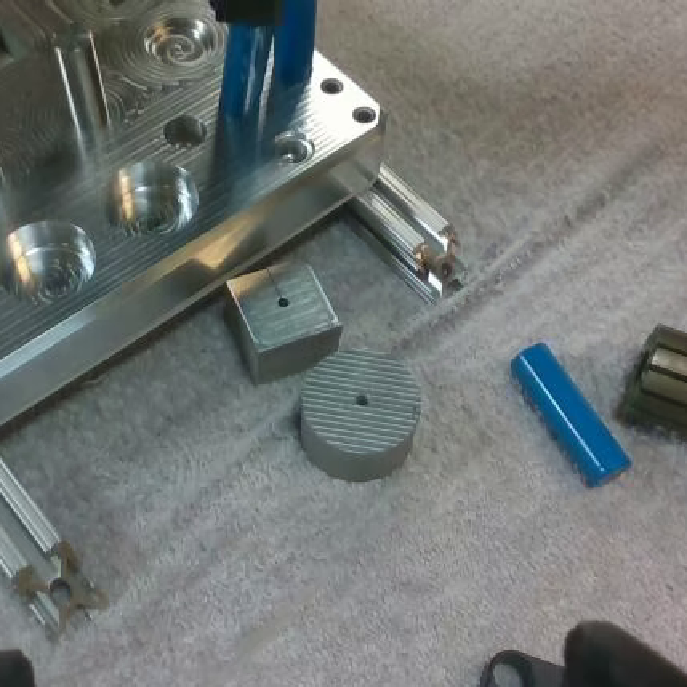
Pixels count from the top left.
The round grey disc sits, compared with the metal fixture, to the right in the photo.
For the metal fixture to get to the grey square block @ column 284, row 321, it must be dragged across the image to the right.
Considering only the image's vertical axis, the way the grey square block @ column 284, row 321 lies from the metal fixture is down.
